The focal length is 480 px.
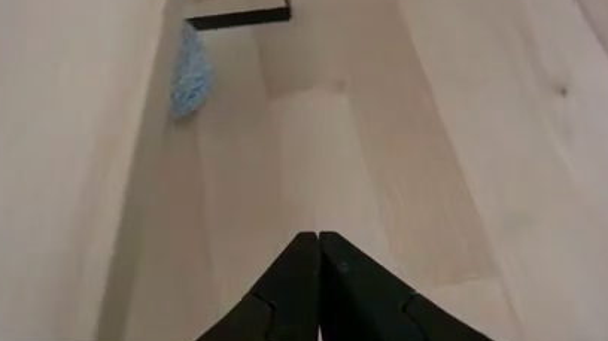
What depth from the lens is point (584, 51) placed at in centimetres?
28.3

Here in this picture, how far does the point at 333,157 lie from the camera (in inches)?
11.04

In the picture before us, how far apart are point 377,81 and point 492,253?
119 mm

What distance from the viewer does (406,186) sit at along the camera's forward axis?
10.47 inches

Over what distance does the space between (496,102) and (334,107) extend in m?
0.09

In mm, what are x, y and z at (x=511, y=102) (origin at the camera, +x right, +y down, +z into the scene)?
(115, -38, 277)

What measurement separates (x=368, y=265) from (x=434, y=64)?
0.762 ft

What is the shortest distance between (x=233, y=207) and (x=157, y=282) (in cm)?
6.0

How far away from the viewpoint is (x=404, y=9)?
31.6cm

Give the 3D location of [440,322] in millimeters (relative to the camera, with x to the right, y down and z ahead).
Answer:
(18, 21, 67)

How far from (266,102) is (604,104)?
7.41 inches

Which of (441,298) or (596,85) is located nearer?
(441,298)

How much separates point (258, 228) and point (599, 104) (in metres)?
0.20

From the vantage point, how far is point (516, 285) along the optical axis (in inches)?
9.32

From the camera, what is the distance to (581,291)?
23.1cm

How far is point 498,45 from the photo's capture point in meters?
0.29

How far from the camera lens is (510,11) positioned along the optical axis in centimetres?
30.2

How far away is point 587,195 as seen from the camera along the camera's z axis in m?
0.25

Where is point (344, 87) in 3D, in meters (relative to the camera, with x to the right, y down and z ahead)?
(0.024, -0.051, 0.299)

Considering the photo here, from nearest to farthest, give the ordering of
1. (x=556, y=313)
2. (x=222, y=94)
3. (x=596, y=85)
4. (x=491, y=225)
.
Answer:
(x=556, y=313) < (x=491, y=225) < (x=596, y=85) < (x=222, y=94)

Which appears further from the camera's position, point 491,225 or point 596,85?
point 596,85

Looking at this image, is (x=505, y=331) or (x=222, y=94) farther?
(x=222, y=94)

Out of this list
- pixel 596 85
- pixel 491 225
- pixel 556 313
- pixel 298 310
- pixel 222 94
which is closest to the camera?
pixel 298 310
